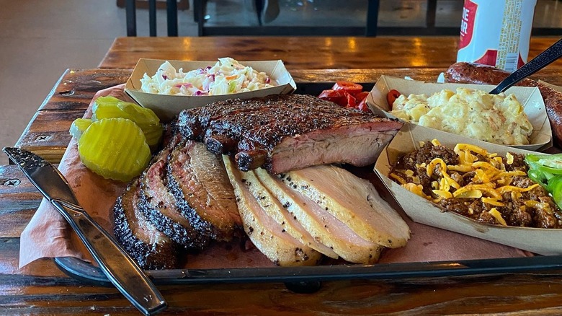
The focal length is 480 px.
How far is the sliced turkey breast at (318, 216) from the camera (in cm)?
27.8
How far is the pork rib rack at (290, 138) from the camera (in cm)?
32.4
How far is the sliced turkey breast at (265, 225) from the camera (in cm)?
27.8
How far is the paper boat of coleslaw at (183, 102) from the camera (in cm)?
43.0
